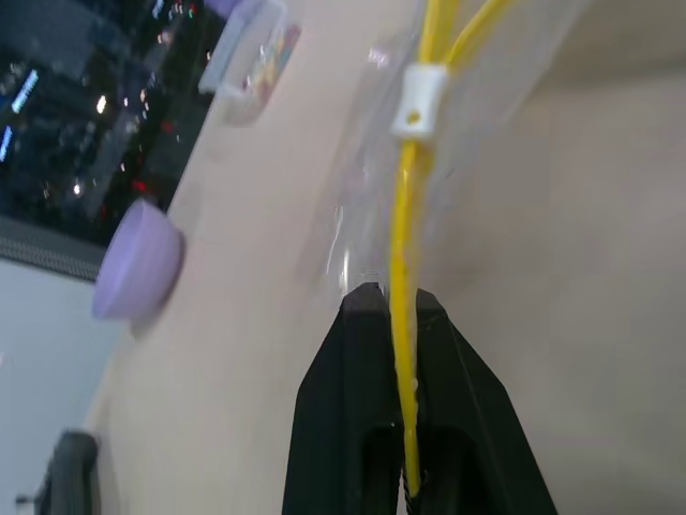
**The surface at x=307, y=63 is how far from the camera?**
36.3cm

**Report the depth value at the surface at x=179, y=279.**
42.7cm

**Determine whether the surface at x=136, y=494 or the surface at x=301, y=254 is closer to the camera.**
the surface at x=301, y=254

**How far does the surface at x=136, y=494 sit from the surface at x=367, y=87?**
35.1cm

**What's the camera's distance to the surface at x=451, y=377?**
6.5cm

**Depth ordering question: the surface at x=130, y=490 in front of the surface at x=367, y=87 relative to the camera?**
no

